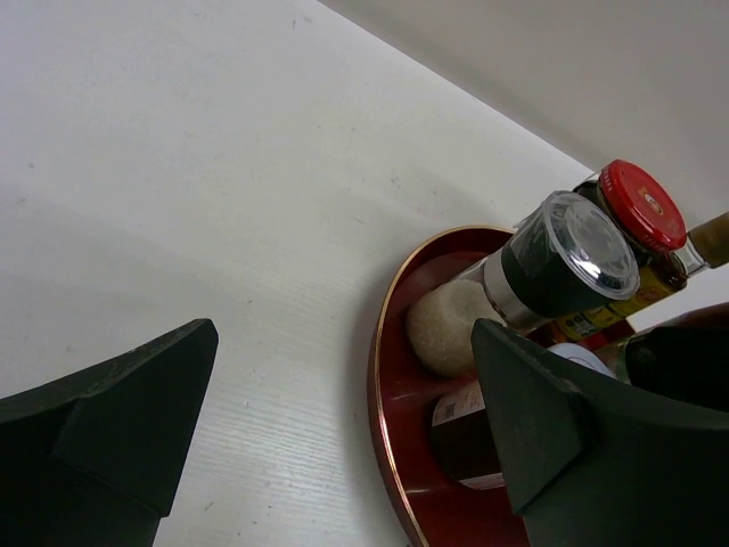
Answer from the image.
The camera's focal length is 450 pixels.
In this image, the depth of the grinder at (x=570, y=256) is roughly 202 millimetres.
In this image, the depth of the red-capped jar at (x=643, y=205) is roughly 259 millimetres.
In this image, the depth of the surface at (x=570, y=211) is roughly 218 millimetres.
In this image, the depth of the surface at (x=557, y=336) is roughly 365 millimetres.
